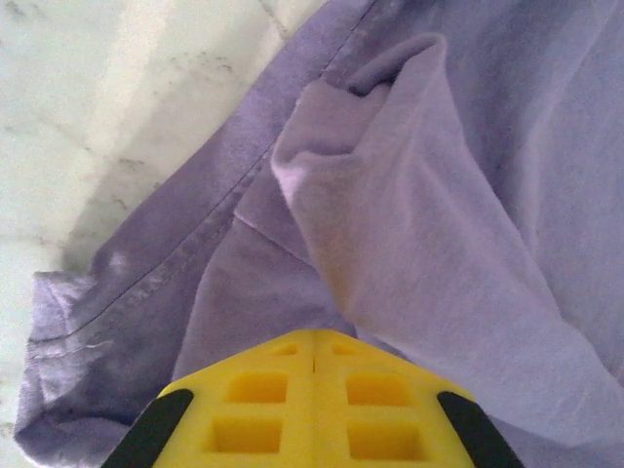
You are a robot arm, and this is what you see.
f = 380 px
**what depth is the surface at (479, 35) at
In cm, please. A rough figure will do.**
Its depth is about 12 centimeters.

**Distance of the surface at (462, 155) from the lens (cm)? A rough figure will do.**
About 12 centimeters from the camera.

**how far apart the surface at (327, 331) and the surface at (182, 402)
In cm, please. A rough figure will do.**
I get 4 centimeters.

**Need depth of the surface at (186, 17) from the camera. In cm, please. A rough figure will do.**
Around 10 centimeters.

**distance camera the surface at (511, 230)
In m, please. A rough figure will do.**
Maybe 0.12 meters.

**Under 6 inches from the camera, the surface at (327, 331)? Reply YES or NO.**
YES.

